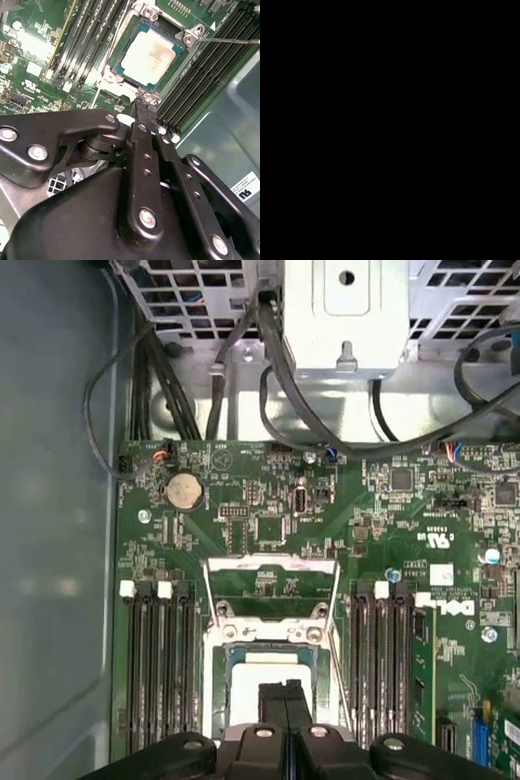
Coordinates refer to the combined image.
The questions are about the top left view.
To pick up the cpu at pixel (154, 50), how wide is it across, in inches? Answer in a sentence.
The estimated width of the cpu at pixel (154, 50) is 1.7 in.
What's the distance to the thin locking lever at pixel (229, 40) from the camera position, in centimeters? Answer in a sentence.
The z-distance from the camera to the thin locking lever at pixel (229, 40) is 16.2 cm.
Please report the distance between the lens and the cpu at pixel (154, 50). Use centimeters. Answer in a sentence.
The cpu at pixel (154, 50) has a depth from the camera of 20.3 cm.
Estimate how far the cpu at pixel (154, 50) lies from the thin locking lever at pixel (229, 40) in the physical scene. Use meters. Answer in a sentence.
The 3D distance between the thin locking lever at pixel (229, 40) and the cpu at pixel (154, 50) comes to 0.067 m.
